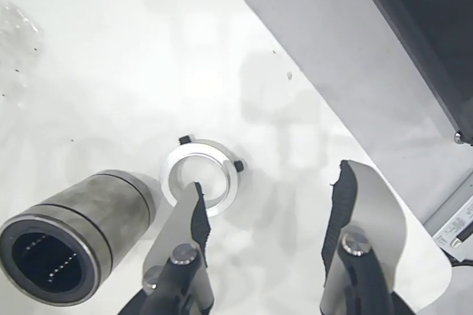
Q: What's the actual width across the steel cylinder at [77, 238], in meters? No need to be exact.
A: 0.05 m
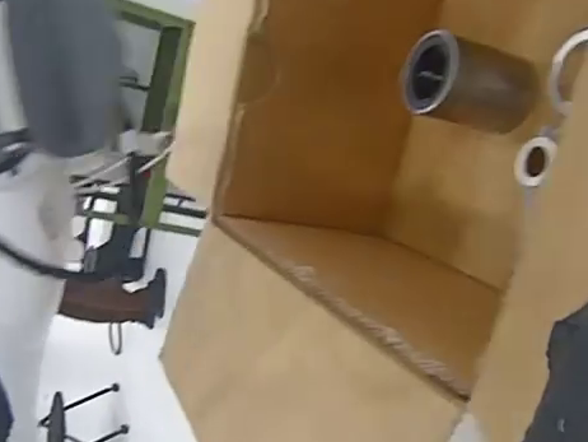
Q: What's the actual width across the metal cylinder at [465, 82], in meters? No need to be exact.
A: 0.05 m
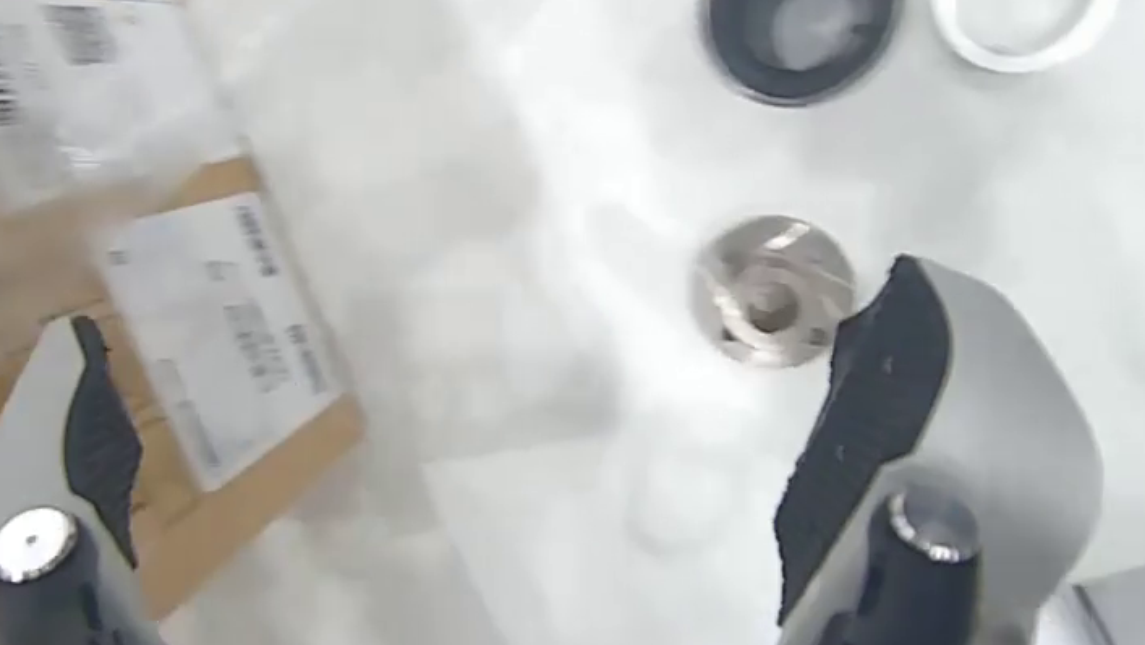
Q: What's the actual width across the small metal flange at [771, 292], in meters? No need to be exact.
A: 0.06 m
